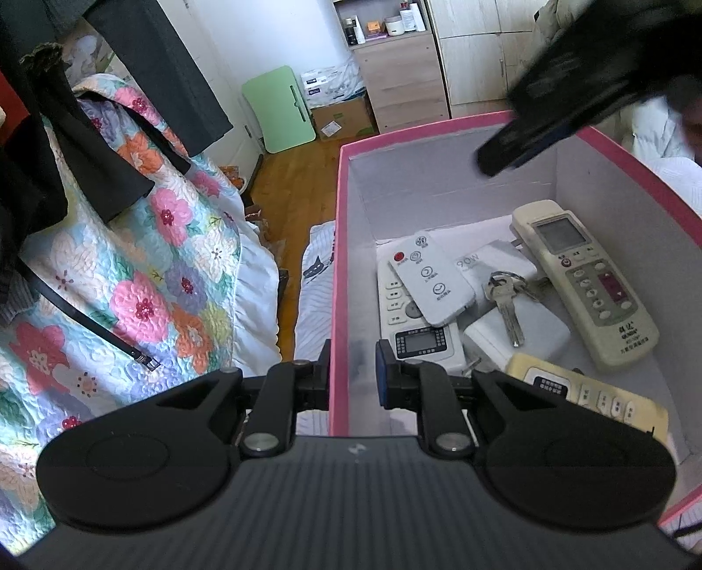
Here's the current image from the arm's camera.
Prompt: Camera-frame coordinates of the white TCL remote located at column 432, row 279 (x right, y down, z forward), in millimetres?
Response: (57, 7, 234)

